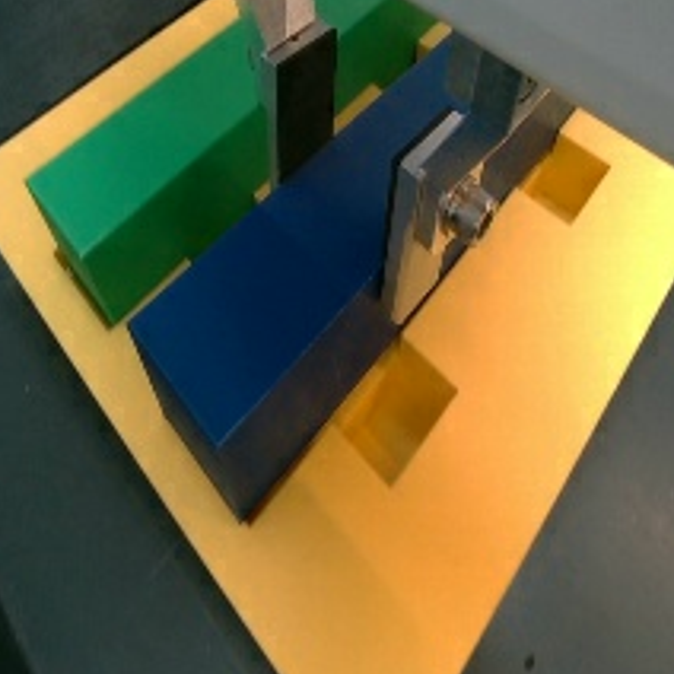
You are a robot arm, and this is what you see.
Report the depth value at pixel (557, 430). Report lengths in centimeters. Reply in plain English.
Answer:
Roughly 15.1 centimeters.
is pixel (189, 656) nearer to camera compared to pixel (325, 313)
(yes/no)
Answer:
No
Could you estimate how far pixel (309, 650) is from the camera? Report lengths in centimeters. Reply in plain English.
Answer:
Looks like 12.5 centimeters.
